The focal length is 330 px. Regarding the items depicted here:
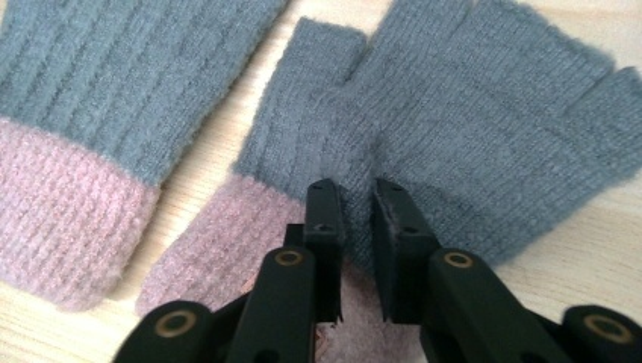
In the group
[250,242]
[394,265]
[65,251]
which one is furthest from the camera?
[65,251]

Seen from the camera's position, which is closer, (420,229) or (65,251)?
(420,229)

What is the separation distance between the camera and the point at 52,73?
0.122m

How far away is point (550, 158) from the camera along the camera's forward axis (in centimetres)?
8.2

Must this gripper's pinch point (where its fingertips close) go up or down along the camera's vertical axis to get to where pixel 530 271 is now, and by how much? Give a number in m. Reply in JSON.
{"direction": "down", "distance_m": 0.022}

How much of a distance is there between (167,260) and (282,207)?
0.037m

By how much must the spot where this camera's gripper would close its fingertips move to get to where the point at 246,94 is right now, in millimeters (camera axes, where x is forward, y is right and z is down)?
(11, -37, -39)

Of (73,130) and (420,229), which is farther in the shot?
(73,130)

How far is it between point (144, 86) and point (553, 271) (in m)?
0.150

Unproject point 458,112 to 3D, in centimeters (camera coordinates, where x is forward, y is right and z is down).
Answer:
(8.7, 3.6, -1.8)

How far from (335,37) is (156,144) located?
0.227 ft

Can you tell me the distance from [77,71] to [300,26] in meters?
0.084

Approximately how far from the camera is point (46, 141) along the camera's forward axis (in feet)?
0.379

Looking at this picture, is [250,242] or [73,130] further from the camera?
[73,130]

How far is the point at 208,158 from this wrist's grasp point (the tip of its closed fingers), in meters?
0.054

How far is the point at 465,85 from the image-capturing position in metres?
0.088

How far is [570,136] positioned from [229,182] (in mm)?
90

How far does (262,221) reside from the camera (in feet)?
0.292

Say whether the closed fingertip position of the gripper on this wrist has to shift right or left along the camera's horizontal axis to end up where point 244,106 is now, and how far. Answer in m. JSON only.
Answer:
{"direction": "left", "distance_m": 0.037}

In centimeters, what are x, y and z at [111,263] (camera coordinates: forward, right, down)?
(11.1, -7.1, 2.8)

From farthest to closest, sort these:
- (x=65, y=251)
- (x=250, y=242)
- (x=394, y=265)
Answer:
(x=65, y=251) > (x=250, y=242) > (x=394, y=265)

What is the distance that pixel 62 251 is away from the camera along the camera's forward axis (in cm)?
10.8

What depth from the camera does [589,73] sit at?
0.273 ft

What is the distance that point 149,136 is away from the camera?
113 mm

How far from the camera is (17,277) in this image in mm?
108

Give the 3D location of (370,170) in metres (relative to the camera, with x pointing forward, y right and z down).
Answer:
(0.088, 0.013, -0.003)

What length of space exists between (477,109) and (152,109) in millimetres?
104
